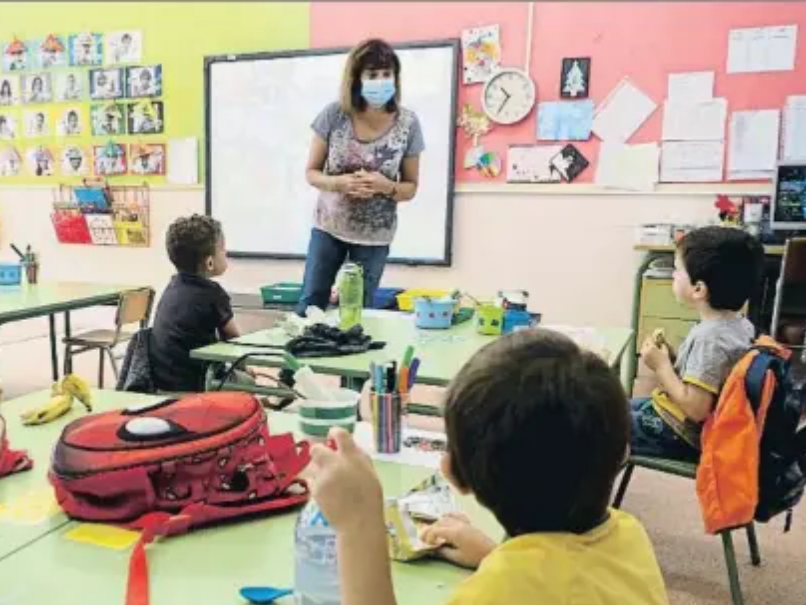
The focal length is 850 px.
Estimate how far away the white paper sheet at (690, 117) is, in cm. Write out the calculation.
Endpoints: (662, 119), (726, 119)
Physical span ~ 34.3 cm
Apparent span = 726 - 662 = 64 px
Depth = focal length * physical span / apparent span = 850 * 34.3 / 64 = 455.5 cm
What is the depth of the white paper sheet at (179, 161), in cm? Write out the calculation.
Endpoints: (181, 137), (181, 185)
Physical span ~ 33.5 cm
Apparent span = 185 - 137 = 48 px
Depth = focal length * physical span / apparent span = 850 * 33.5 / 48 = 593.2 cm
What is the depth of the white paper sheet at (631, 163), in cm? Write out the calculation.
Endpoints: (596, 167), (659, 167)
Physical span ~ 34.7 cm
Apparent span = 659 - 596 = 63 px
Depth = focal length * physical span / apparent span = 850 * 34.7 / 63 = 468.2 cm
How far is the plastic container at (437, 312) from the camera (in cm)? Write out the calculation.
Endpoints: (414, 312), (454, 312)
Physical span ~ 13.1 cm
Apparent span = 454 - 414 = 40 px
Depth = focal length * physical span / apparent span = 850 * 13.1 / 40 = 278.4 cm
